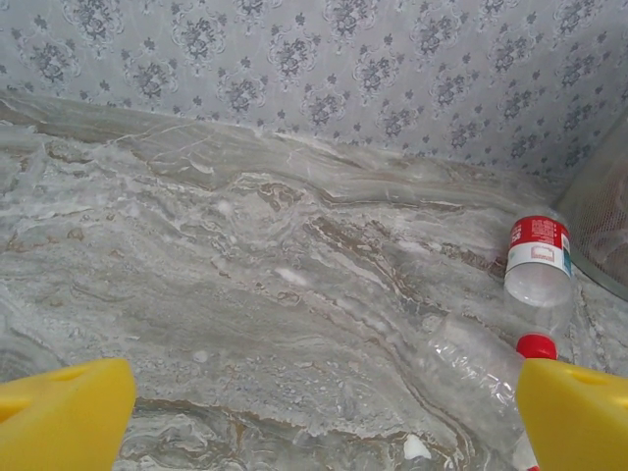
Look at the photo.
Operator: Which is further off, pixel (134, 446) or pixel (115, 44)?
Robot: Pixel (115, 44)
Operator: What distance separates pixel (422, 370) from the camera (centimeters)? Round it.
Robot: 34 cm
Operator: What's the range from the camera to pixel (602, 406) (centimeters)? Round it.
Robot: 7 cm
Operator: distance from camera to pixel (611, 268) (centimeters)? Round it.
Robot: 47 cm
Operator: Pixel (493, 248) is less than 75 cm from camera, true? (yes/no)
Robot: Yes
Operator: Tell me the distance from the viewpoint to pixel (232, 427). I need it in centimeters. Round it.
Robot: 27 cm
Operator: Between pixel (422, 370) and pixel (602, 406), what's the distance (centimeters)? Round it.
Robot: 29 cm
